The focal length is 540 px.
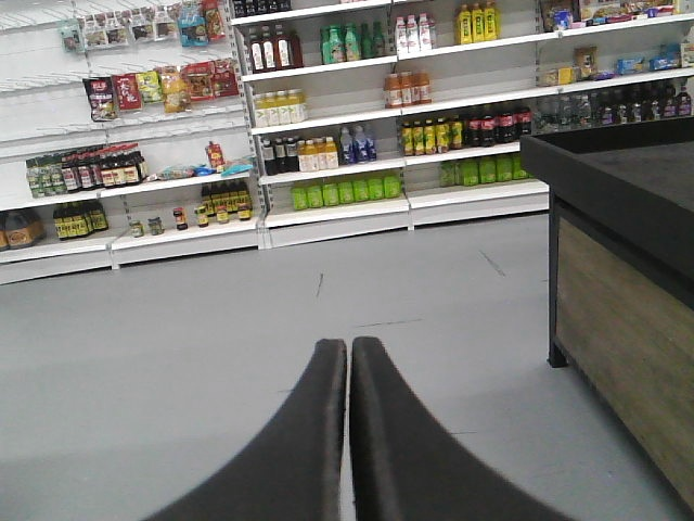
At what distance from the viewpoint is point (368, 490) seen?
8.3 cm

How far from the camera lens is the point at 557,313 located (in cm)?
161.1

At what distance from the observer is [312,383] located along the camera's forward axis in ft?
0.364

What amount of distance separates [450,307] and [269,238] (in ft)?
4.425

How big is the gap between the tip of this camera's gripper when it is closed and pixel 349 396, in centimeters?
0.4

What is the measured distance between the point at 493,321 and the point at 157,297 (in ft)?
5.426

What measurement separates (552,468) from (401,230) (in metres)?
1.965

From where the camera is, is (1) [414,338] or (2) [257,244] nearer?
(1) [414,338]

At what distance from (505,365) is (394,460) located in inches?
71.02

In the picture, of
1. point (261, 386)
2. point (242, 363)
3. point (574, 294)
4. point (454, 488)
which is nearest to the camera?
point (454, 488)

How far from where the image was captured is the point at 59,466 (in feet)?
5.191

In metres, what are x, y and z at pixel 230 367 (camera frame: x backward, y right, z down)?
(-1.973, -0.422, 0.452)

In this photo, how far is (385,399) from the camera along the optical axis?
0.101 m

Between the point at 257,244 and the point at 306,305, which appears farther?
the point at 257,244

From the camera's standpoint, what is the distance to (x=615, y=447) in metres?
1.191

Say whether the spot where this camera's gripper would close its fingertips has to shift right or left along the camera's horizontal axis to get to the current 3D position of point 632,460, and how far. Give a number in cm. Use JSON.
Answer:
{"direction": "right", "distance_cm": 62.8}

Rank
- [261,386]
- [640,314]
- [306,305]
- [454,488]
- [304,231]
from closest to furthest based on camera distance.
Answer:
[454,488] → [640,314] → [261,386] → [306,305] → [304,231]

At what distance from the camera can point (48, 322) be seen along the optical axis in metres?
2.602

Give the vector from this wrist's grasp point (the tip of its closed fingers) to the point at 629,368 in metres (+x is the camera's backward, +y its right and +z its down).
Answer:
(-1.103, 0.643, 0.251)

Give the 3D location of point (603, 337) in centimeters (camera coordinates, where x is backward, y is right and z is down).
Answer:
(-133.6, 63.9, 22.9)

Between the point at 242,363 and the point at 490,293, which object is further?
the point at 490,293

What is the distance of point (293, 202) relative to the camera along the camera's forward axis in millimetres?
3354

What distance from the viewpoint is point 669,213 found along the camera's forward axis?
89.6 cm

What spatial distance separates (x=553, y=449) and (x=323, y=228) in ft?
6.590

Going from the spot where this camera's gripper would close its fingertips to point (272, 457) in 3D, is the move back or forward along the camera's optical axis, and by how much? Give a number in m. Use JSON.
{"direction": "back", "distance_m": 0.036}

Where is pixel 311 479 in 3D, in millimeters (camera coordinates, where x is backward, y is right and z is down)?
(-77, -5, 34)

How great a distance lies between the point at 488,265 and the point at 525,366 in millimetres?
875
